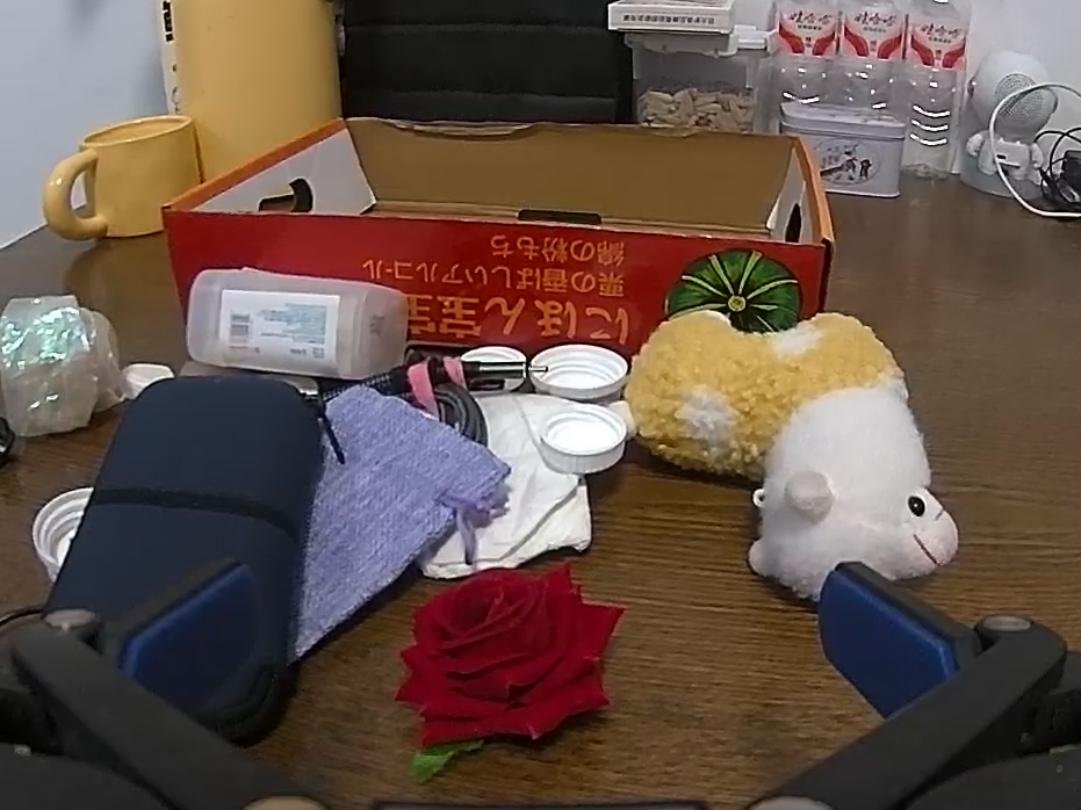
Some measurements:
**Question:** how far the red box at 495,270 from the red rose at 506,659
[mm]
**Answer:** Roughly 212 mm

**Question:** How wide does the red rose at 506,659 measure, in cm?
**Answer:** Roughly 5.3 cm

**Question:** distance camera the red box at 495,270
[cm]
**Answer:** Roughly 38.3 cm

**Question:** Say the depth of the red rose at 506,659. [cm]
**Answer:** Roughly 20.5 cm

